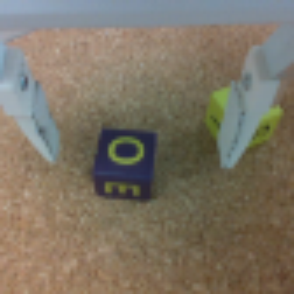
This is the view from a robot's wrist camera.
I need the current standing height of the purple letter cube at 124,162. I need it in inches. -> 1.3 inches
